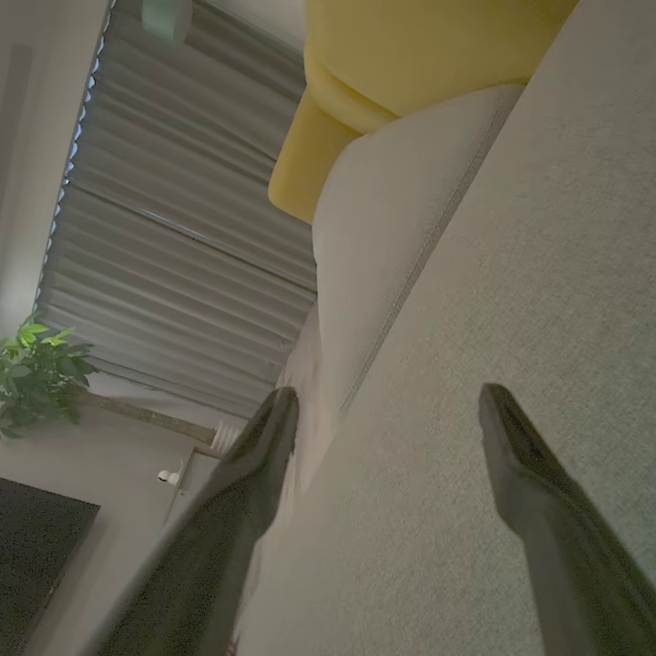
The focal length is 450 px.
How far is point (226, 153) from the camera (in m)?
3.371
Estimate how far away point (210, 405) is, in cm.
425.7
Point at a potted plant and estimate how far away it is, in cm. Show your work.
Position in the image: (32, 374)
Edges: (12, 335), (62, 419)
Size in pixels = sqrt((62 - 12)^2 + (419 - 335)^2) = 98 px
Physical size ≈ 66.0 cm
Depth = focal length * physical size / size in pixels = 450 * 66.0 / 98 = 303.1 cm
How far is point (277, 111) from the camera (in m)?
3.301
